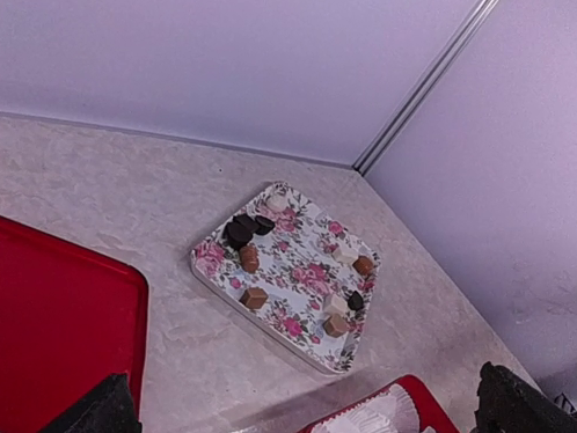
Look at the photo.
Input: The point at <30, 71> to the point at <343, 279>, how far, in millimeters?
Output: 509
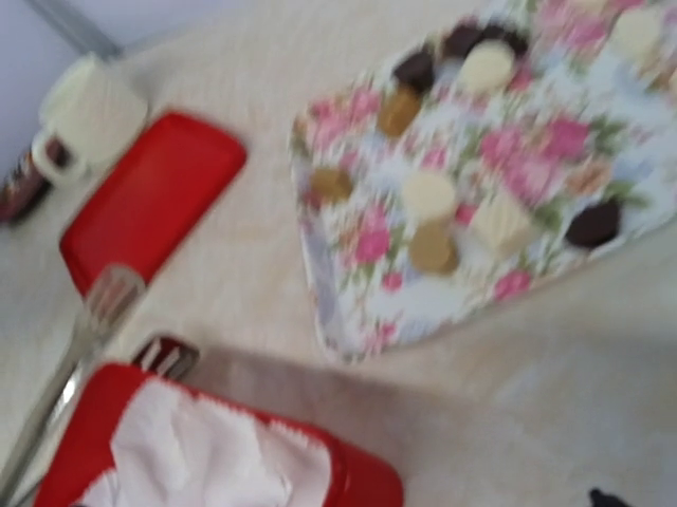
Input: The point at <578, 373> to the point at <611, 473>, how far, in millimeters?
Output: 45
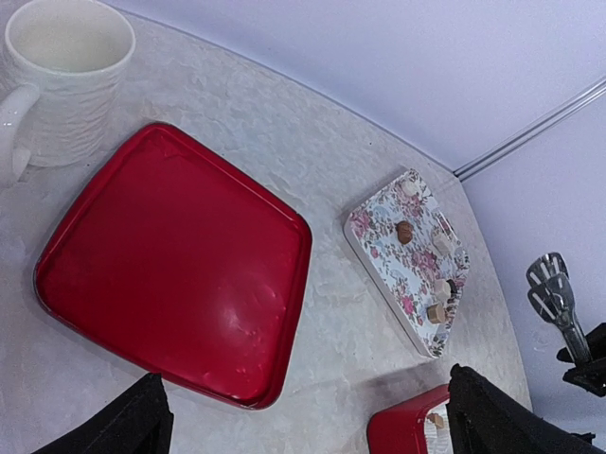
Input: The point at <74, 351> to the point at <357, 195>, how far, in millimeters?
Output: 367
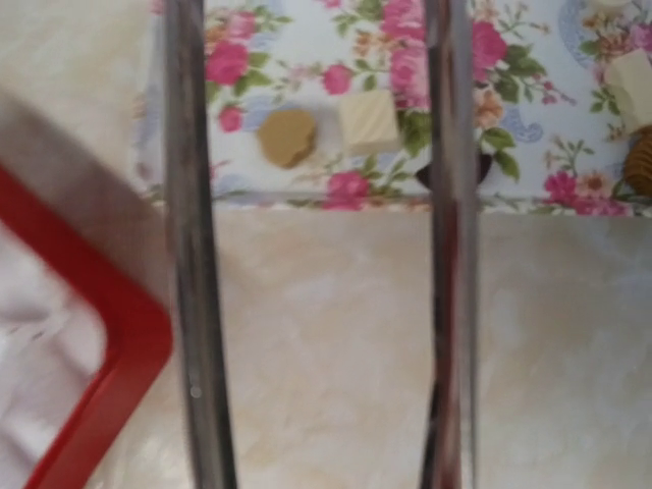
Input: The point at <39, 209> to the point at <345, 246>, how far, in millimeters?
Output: 153
